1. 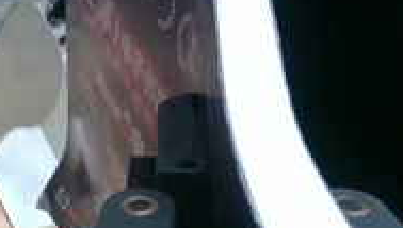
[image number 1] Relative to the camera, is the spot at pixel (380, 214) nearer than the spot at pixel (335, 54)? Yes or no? yes
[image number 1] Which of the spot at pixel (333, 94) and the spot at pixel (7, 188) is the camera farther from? the spot at pixel (333, 94)
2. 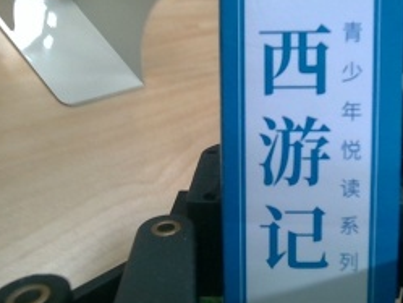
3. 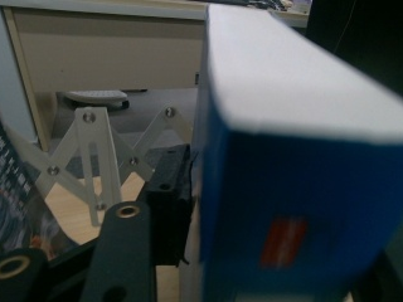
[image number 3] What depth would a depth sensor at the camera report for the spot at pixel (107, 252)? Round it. 0.06 m
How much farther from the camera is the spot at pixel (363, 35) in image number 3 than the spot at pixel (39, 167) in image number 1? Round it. 0.76 m
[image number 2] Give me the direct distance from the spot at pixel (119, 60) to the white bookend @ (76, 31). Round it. 0.05 m
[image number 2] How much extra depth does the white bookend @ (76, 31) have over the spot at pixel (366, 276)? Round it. 0.30 m
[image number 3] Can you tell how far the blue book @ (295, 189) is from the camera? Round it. 0.05 m
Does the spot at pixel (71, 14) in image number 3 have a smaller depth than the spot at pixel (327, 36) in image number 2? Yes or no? no
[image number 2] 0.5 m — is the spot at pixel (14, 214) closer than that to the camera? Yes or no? yes
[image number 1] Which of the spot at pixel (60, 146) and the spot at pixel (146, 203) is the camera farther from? the spot at pixel (60, 146)
